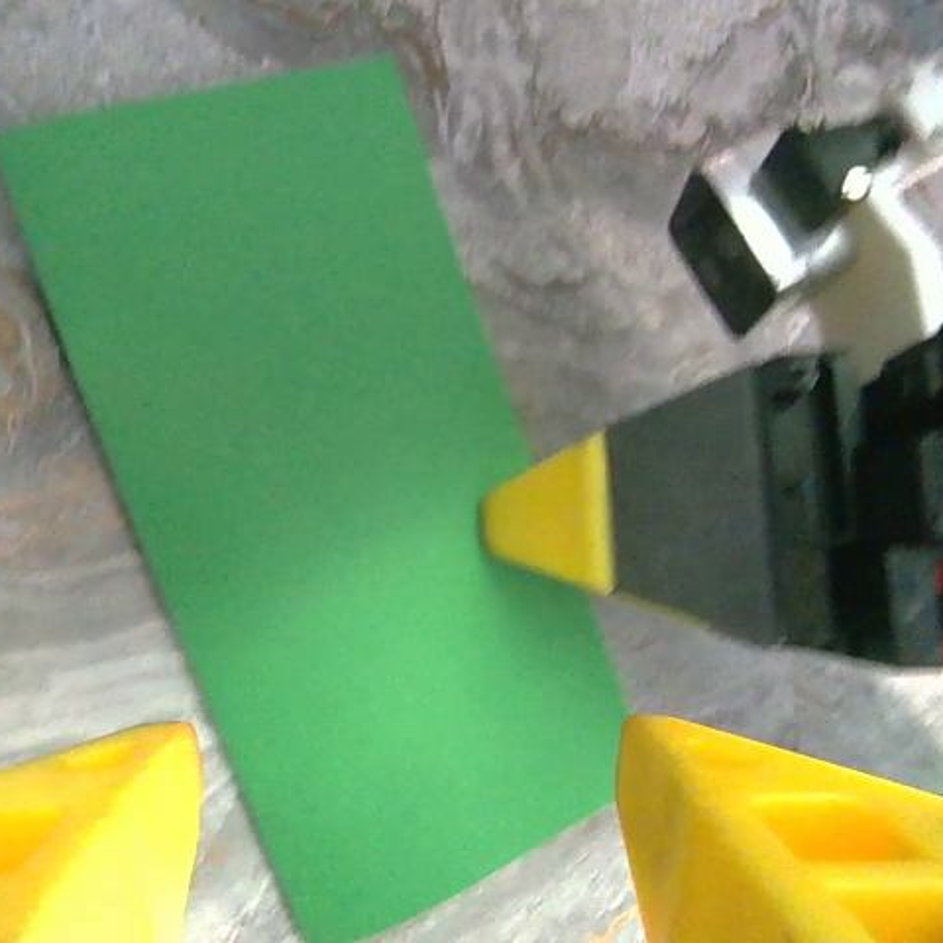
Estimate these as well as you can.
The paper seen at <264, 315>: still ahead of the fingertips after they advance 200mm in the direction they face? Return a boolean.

False

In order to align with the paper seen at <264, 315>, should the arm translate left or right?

Left

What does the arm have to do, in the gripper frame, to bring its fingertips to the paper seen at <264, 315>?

Left by 33mm / up by 27mm / forward by 109mm

